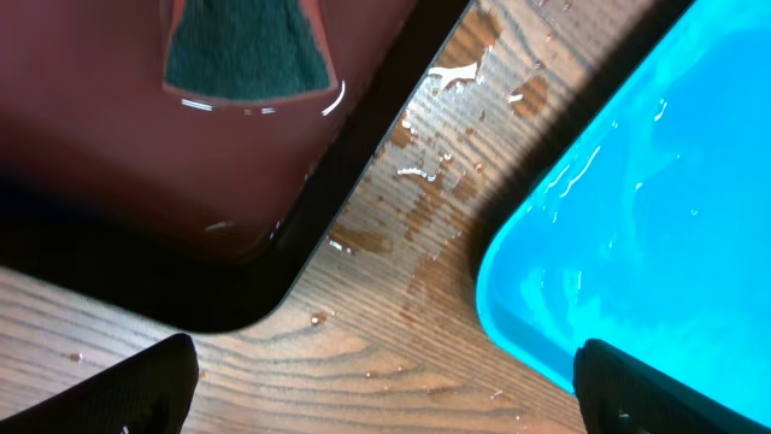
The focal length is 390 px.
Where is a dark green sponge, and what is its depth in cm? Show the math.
Location: (247, 50)
Endpoints: (169, 50), (319, 50)
Apparent size = 319 − 169 = 150 px
Real size ≈ 4.1 cm
Depth = focal length × real size ÷ apparent size = 390 × 4.1 ÷ 150 = 10.7 cm
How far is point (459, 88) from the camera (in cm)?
15.9
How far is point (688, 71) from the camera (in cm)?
17.6
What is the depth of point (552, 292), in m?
0.205
